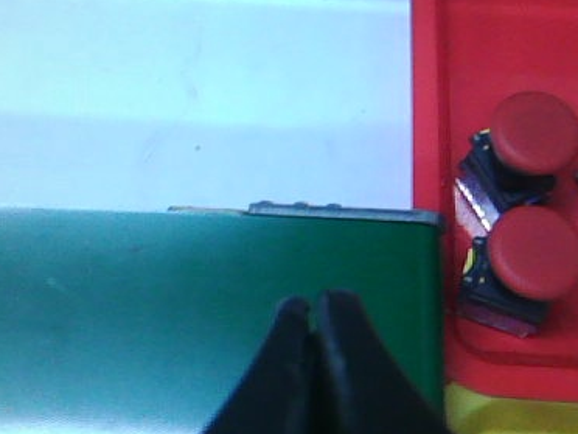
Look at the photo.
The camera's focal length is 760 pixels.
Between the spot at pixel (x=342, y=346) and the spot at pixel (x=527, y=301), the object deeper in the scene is the spot at pixel (x=527, y=301).
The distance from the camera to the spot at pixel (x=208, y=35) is 16.4 in.
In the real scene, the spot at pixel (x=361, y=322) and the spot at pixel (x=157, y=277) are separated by 8.1 in, point to point.
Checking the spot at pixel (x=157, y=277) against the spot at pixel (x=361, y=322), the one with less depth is the spot at pixel (x=361, y=322).
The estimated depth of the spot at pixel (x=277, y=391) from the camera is 3.4 in.
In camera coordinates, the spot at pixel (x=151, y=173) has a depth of 15.4 in.
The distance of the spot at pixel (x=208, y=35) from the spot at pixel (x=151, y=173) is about 3.4 in.
